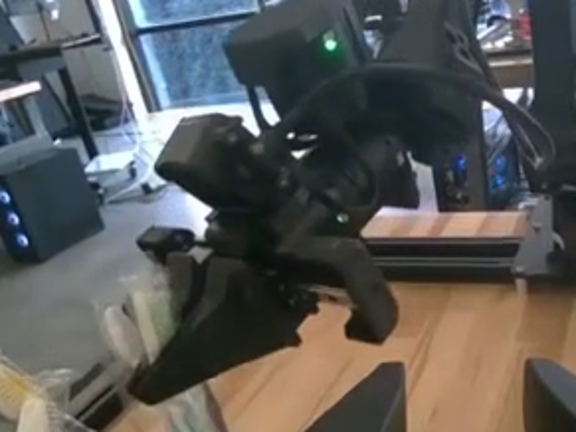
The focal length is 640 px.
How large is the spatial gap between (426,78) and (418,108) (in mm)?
20

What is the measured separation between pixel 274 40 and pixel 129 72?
5.522 m

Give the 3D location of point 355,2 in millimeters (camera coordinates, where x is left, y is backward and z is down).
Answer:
(-41, -388, -125)

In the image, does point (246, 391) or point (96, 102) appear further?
point (96, 102)

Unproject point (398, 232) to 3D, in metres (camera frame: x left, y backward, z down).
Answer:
(-0.137, -0.784, 0.020)

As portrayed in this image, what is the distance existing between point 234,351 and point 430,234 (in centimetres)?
47.2

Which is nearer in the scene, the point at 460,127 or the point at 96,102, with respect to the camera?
the point at 460,127

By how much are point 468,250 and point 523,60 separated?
1240 mm

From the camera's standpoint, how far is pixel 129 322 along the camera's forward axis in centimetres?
36.7

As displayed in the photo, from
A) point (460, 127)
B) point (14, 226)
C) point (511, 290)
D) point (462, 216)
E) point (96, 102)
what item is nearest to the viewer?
point (460, 127)

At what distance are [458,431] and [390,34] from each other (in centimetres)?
27.9

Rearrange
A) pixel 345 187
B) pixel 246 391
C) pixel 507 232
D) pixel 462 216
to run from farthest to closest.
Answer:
1. pixel 462 216
2. pixel 507 232
3. pixel 246 391
4. pixel 345 187

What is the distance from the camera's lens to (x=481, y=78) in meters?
0.413

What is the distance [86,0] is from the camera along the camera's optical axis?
4.656 m

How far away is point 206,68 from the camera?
559.0 cm

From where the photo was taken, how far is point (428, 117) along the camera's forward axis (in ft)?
1.280

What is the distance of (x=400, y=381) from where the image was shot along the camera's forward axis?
97 millimetres

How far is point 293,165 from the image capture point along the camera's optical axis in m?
0.344

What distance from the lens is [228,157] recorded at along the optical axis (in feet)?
1.074

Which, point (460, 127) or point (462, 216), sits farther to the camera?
point (462, 216)

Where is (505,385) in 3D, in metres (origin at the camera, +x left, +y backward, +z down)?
(-0.171, -0.478, 0.133)

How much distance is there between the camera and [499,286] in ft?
2.053

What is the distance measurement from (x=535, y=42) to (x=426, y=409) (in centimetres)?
31.6
